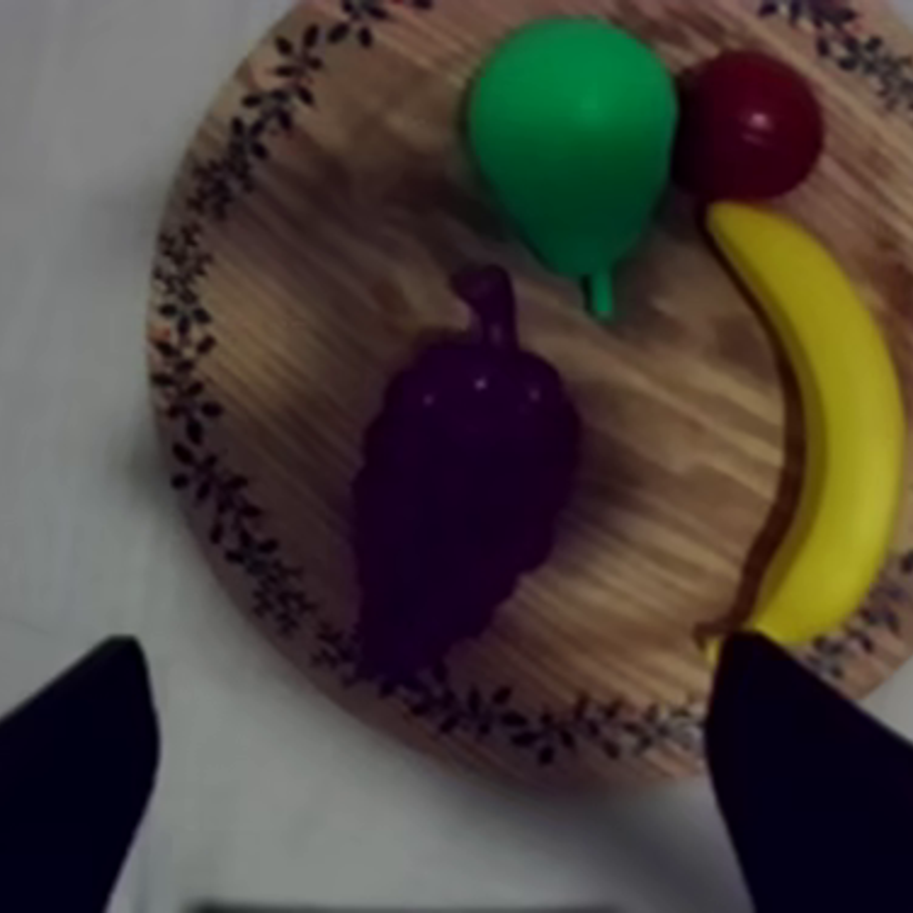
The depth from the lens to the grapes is 270 mm.
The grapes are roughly 62 mm across.
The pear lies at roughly 248 mm from the camera.
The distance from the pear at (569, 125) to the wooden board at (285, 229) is 109 mm.
